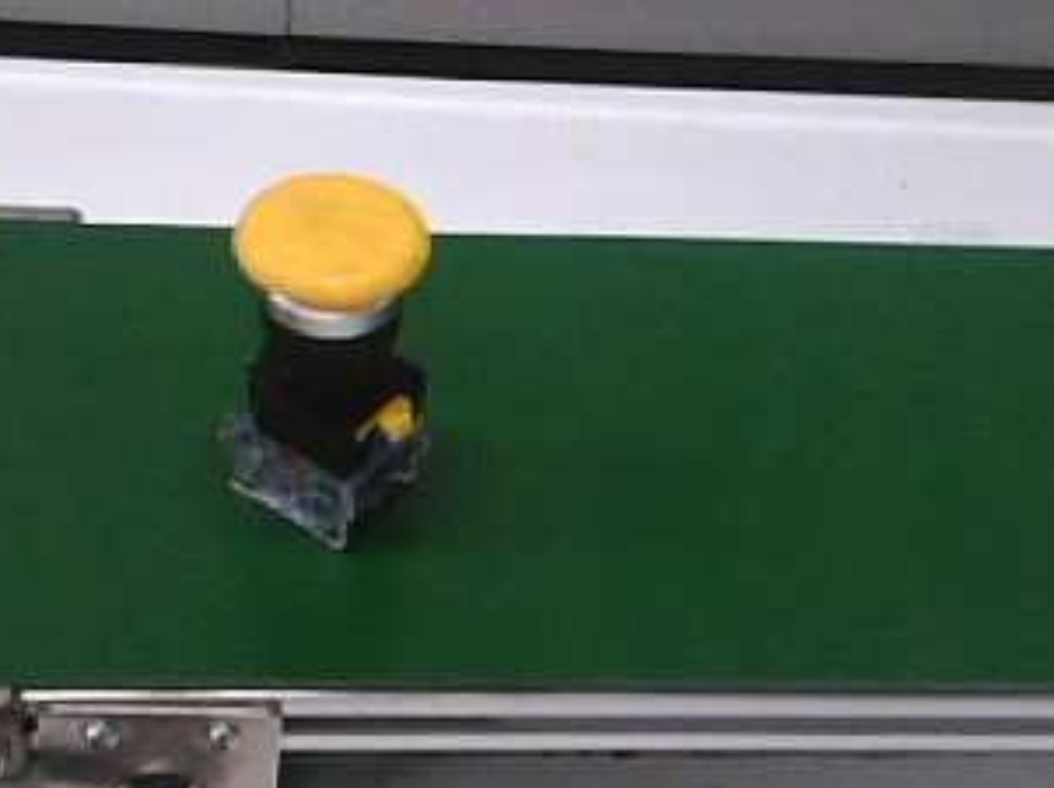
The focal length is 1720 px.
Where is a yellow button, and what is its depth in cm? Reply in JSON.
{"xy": [330, 239], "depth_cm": 34.7}
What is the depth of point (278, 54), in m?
0.618
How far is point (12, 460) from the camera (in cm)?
38.7
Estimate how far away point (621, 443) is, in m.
0.408
